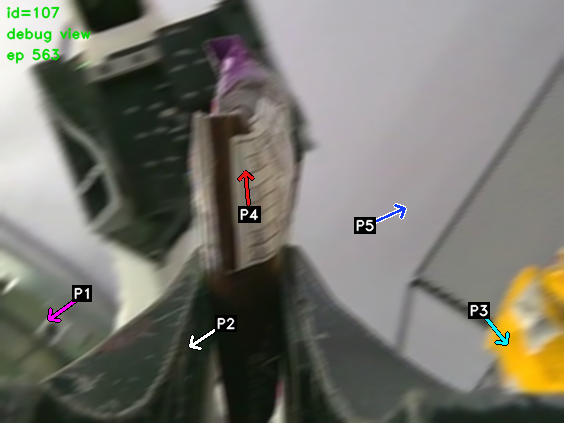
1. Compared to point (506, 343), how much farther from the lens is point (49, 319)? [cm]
The offset in depth of point (49, 319) relative to point (506, 343) is 58.3 centimeters.
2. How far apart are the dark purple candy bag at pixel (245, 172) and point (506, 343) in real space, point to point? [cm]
Going straight from the dark purple candy bag at pixel (245, 172) to point (506, 343) covers 34.6 centimeters.
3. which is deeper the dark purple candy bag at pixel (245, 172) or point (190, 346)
In this photo, of the dark purple candy bag at pixel (245, 172) and point (190, 346), the more distant one is the dark purple candy bag at pixel (245, 172).
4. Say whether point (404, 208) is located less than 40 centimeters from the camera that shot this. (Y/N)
N
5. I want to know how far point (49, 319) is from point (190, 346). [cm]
Going straight from point (49, 319) to point (190, 346) covers 97.9 centimeters.
